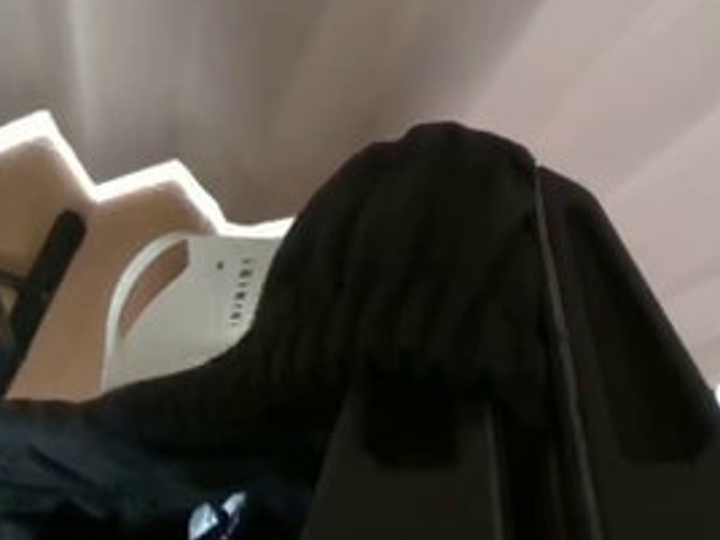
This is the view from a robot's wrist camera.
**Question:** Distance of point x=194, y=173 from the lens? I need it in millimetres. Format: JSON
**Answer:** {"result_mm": 1313}

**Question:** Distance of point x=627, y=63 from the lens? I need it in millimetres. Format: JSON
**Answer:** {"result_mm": 761}

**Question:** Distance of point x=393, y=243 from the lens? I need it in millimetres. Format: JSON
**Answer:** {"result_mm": 105}

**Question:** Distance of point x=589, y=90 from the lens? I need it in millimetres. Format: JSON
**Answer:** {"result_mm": 815}

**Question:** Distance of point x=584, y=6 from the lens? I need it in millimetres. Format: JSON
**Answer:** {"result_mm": 703}

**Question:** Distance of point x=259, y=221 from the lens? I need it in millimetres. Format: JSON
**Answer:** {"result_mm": 1328}

